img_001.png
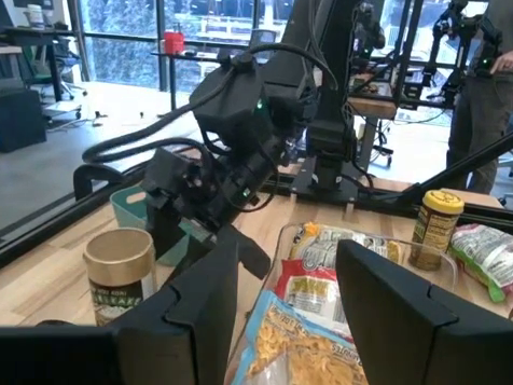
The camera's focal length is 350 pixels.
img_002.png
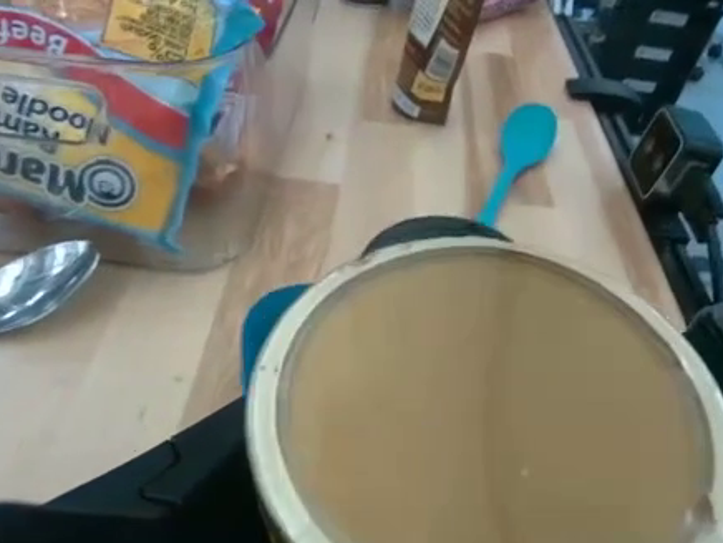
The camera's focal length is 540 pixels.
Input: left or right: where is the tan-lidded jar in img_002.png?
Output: right
